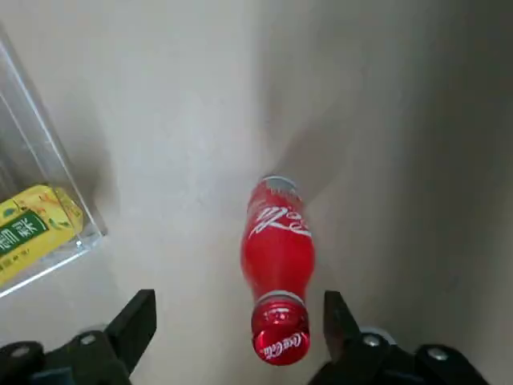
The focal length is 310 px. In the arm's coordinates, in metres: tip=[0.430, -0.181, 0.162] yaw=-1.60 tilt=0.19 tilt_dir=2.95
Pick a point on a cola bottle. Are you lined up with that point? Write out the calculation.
Cola bottle: pixel (276, 241)
Going straight down, the gripper lands at: (248, 252)
Offset right in the picture: about 0.018 m
Offset up in the picture: about 0.009 m
Picture right, in the arm's axes = (cos(yaw), sin(yaw)) = (cos(-1.60), sin(-1.60)) = (-0.029, -1.000)
Picture up, in the arm's axes = (-sin(yaw), cos(yaw)) = (1.000, -0.029)
Move = offset right * picture right + offset up * picture up = 0.018 * (-0.029, -1.000) + 0.009 * (1.000, -0.029) = (0.008, -0.018) m
New position = tip + move = (0.430, -0.181) + (0.008, -0.018) = (0.438, -0.199) m
Distance to move = sqrt(0.008^2 + (-0.018)^2) = 0.01970 m
Lined up (within 0.02 m)? 0.01970 < 0.02, so yes
